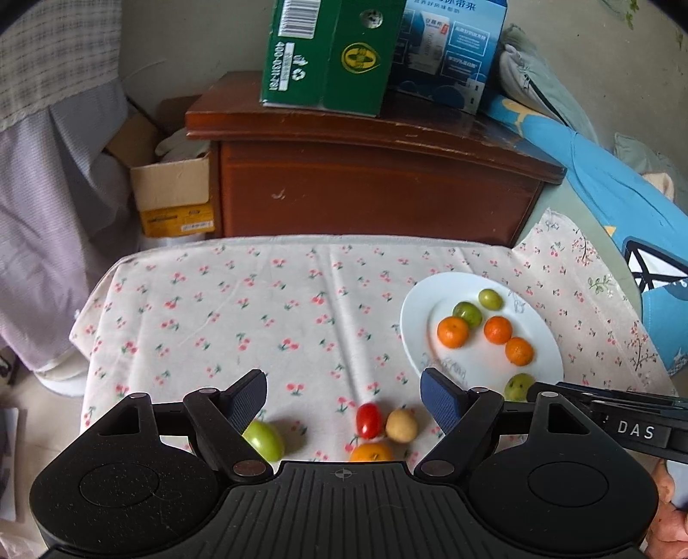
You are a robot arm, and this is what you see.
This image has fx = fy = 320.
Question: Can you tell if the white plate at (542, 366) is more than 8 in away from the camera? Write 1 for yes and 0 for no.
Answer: 1

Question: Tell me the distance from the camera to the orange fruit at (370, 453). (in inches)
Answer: About 8.1 in

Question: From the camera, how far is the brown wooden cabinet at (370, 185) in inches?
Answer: About 13.8 in

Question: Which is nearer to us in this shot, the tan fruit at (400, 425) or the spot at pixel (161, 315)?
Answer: The tan fruit at (400, 425)

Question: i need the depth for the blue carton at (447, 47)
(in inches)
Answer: About 16.0 in

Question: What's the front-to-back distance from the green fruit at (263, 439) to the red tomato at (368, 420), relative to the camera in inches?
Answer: About 1.3 in

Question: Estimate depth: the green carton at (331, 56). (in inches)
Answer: About 8.9 in

